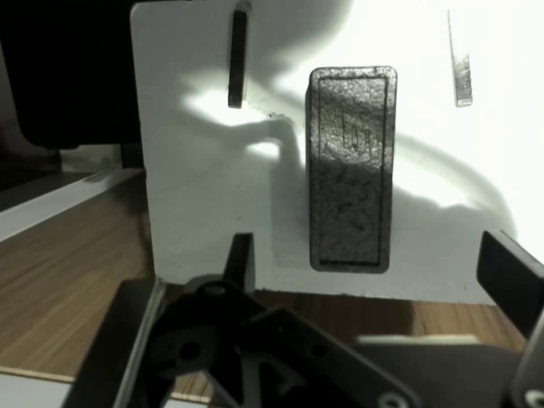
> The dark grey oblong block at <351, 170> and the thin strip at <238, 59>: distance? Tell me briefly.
roughly 10.7 cm
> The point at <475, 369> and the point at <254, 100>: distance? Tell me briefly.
roughly 23.4 cm
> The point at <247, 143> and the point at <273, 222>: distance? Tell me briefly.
roughly 5.9 cm
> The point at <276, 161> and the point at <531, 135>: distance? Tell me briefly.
roughly 16.2 cm
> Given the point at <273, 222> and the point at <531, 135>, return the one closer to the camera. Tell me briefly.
The point at <531, 135>, it seems.
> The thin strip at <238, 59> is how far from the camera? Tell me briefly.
I'd estimate 28.1 cm.
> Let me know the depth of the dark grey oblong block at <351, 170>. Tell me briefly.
26.1 cm from the camera.
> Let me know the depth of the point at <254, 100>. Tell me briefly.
The camera is 28.6 cm from the point at <254, 100>.
